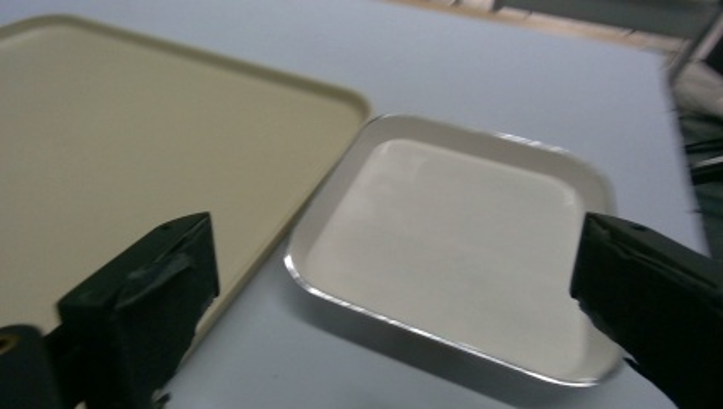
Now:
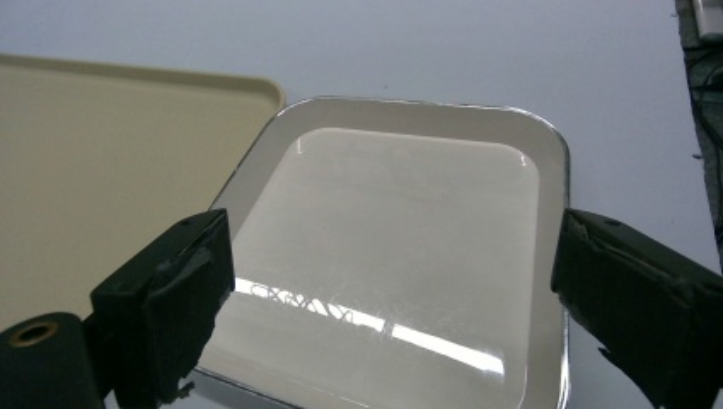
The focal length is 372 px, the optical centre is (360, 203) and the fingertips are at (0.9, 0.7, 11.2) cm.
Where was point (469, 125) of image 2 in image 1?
[529, 158]
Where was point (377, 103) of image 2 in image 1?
[454, 127]
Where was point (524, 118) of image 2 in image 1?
[574, 160]
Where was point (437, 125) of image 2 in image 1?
[501, 154]
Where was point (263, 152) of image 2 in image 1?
[356, 153]
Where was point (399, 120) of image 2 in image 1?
[470, 144]
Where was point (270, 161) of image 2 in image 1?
[361, 158]
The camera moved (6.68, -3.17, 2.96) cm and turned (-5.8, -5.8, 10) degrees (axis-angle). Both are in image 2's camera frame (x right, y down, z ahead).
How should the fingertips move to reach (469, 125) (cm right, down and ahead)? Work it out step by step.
Same point in image 1: (529, 158)
Lens distortion: small
With the camera's turn undone = (529, 158) rotated by (5.8, 5.8, -10) degrees = (566, 81)
Shift in x = 566 - 469 = 97 px
Pixels from centre = 566 - 360 = 206 px
Depth = (focal length · move right - pixels from centre · move ahead) / shift = (372 · 6.68 - 206 · 2.96) / 97 = (2484.96 - 609.76) / 97 = 1875.2 / 97 = 19.3 cm
Right of the camera = (x - centre x) · depth / focal length = (469 - 360) · 19.3 / 372 = 5.7 cm
Down from the camera = (y - centre y) · depth / focal length = (125 - 203) · 19.3 / 372 = -4.0 cm
Offset = (right, down, depth) - fingertips = (5.7, -4.0, 19.3) - (0.9, 0.7, 11.2) = (4.8, -4.7, 8.1) cm
Between the fingers? no
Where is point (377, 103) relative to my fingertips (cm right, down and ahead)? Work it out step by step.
Same point in image 1: (454, 127)
Lens distortion: small
With the camera's turn undone = (454, 127) rotated by (5.8, 5.8, -10) degrees = (479, 64)
Shift in x = 479 - 377 = 102 px
Pixels from centre = 479 - 360 = 119 px
Depth = (focal length · move right - pixels from centre · move ahead) / shift = (372 · 6.68 - 119 · 2.96) / 102 = (2484.96 - 352.24) / 102 = 2132.72 / 102 = 20.9 cm
Right of the camera = (x - centre x) · depth / focal length = (377 - 360) · 20.9 / 372 = 1.0 cm
Down from the camera = (y - centre y) · depth / focal length = (103 - 203) · 20.9 / 372 = -5.6 cm
Offset = (right, down, depth) - fingertips = (1.0, -5.6, 20.9) - (0.9, 0.7, 11.2) = (0.1, -6.3, 9.7) cm
Between the fingers? no
